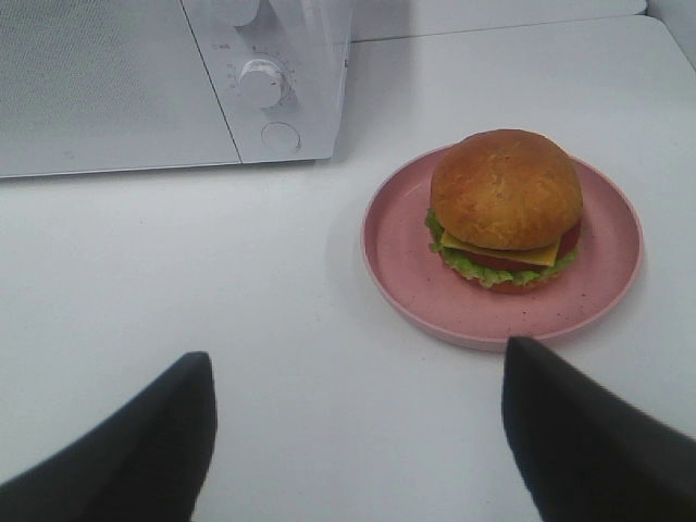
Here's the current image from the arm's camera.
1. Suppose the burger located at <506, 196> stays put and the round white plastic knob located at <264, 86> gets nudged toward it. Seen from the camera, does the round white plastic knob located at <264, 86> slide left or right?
Right
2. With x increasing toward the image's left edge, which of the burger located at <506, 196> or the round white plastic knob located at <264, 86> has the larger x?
The round white plastic knob
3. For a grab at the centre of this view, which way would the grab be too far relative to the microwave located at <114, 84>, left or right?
Right
